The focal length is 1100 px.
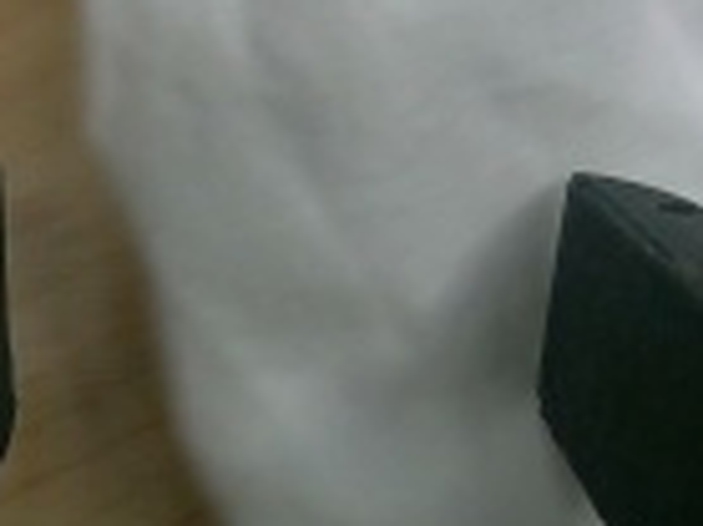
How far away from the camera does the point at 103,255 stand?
0.354ft

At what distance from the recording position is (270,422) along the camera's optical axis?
100 mm

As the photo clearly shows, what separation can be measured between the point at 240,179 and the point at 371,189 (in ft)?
0.044

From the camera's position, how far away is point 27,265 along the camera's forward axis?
0.107 metres

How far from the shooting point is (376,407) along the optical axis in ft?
0.339

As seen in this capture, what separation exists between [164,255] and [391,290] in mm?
22

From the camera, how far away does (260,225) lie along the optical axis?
108mm

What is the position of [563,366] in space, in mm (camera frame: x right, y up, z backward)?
(19, -9, -105)

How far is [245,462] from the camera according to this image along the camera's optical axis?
0.325 ft

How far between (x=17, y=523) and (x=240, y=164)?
0.146 ft

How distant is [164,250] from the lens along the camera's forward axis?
10.5 centimetres

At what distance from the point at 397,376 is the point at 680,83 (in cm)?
5.9

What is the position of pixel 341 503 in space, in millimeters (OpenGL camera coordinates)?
(-1, -21, -100)

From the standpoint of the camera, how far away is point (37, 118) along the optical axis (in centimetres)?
11.8

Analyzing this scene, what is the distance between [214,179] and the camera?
0.110m

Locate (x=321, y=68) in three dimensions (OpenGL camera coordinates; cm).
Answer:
(-0.4, 2.1, -11.6)

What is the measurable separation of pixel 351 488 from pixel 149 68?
48mm

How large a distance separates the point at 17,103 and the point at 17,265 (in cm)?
2.5
